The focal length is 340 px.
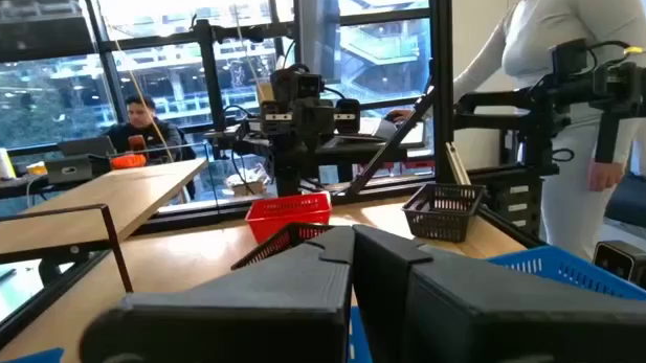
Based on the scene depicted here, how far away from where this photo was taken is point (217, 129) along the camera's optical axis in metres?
1.40

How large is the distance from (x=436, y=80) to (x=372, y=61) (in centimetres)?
307.6

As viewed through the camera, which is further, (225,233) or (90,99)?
(90,99)

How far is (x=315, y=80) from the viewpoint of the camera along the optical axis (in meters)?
0.63

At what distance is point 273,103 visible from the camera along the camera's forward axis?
61.2cm

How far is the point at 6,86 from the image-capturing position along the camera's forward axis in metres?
3.06

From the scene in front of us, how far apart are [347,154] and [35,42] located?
3495mm

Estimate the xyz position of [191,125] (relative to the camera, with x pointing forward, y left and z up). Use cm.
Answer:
(345.6, 135.2, 58.0)

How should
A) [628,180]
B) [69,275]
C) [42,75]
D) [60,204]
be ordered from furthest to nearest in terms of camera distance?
1. [42,75]
2. [628,180]
3. [69,275]
4. [60,204]

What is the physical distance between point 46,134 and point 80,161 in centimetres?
157.6

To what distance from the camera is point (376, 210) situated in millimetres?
744

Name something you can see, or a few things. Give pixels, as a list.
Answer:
- person [557,30]

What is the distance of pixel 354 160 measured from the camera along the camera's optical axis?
1183 millimetres

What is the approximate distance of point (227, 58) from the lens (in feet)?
9.71

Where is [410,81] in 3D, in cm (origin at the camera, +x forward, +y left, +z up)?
(374.5, -96.9, 111.1)

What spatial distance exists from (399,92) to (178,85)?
2323 millimetres

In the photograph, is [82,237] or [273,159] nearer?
[82,237]

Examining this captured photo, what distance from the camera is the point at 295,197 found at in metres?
0.73
